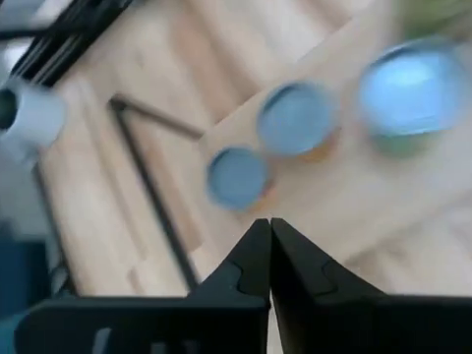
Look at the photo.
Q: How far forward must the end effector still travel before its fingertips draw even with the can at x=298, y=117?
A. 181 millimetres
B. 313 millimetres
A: A. 181 millimetres
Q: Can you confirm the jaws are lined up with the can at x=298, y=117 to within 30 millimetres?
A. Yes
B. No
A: B. No
